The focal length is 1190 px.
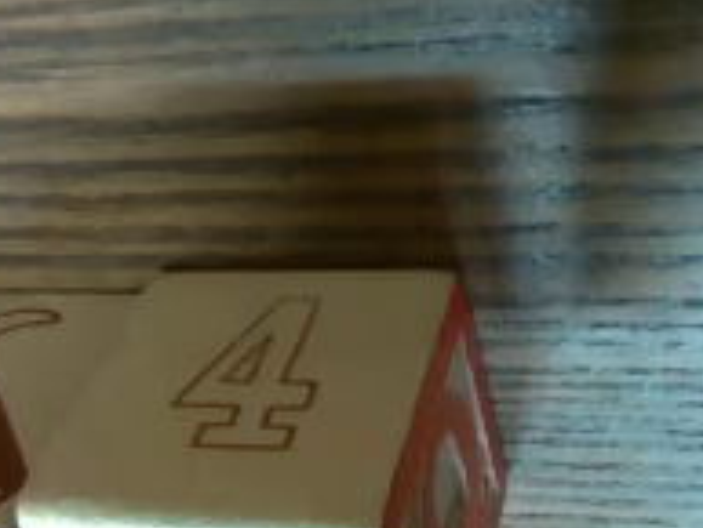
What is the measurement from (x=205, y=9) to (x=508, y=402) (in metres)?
0.047

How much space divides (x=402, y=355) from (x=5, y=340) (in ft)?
0.138

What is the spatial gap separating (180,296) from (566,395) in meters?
0.038

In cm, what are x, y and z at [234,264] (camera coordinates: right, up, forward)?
(-1.1, 0.0, 11.4)

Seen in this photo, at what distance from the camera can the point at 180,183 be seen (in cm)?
10.9

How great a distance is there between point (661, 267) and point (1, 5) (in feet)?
0.196

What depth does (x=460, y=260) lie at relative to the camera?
106 mm

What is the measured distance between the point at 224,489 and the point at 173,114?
0.033m

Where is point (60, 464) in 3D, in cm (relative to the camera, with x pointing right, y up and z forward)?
(-2.3, -1.6, 9.9)

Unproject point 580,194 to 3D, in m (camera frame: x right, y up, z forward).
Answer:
(0.019, 0.006, 0.098)

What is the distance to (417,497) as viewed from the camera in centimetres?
9.4

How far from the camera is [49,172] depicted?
0.372 ft

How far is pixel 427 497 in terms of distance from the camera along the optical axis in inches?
3.80

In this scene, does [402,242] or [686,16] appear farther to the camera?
[402,242]

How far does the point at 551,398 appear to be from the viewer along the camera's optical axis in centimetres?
11.4

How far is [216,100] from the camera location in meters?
0.102

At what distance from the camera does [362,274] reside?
0.358 feet

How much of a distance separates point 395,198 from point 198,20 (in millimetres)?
22

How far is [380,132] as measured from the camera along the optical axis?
0.327 ft

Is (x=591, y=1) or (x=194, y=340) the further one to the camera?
(x=194, y=340)
